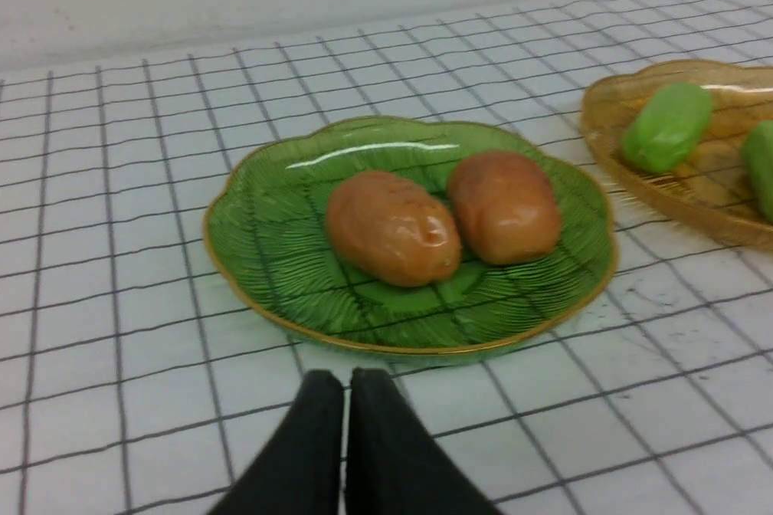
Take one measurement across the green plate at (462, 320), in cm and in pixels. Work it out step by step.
True size ≈ 24.2 cm
Edge pixels: (203, 226), (617, 254)
Size in the image = √((617 − 203)² + (254 − 226)²) = 415 px
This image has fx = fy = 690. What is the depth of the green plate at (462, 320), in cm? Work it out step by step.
Distance from the camera = focal length × true size / size in the image = 690 × 24.2 / 415 = 40.2 cm
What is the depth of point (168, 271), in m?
0.451
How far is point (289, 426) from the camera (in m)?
0.094
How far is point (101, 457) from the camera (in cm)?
34.0
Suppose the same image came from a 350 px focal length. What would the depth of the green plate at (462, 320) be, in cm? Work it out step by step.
Distance from the camera = focal length × true size / size in the image = 350 × 24.2 / 415 = 20.4 cm
